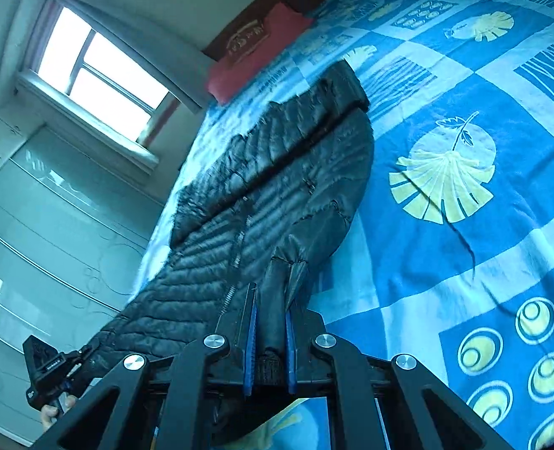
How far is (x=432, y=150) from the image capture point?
0.242 m

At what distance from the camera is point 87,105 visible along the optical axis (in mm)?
1891

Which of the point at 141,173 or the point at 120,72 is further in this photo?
the point at 141,173

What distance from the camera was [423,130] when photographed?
0.861 ft

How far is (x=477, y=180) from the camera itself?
184mm

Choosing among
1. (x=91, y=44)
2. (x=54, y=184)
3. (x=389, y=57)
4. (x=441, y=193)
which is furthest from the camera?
(x=54, y=184)

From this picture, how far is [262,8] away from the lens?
4.340ft

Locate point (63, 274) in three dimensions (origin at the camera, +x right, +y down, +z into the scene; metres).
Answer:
(-1.781, 0.406, 1.570)

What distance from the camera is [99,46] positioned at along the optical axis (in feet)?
4.932

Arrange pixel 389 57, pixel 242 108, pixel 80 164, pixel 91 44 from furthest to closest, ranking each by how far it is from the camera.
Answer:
1. pixel 80 164
2. pixel 91 44
3. pixel 242 108
4. pixel 389 57

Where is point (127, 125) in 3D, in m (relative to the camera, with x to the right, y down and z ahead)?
(-1.511, -1.022, 2.162)

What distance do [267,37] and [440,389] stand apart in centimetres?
165.8

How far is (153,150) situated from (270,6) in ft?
5.608

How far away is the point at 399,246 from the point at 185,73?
202.5cm

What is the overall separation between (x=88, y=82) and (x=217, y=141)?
2.027 meters

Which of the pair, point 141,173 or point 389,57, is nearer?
point 389,57

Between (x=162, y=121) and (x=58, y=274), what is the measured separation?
1.645 m

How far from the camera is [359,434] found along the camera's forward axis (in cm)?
4.2

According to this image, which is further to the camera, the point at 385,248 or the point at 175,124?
the point at 175,124

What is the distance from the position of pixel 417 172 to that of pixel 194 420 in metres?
0.283

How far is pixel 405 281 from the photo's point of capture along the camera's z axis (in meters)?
0.199

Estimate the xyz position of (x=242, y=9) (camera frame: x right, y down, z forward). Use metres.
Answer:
(-0.238, -1.571, 1.374)

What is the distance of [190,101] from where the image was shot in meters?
1.818
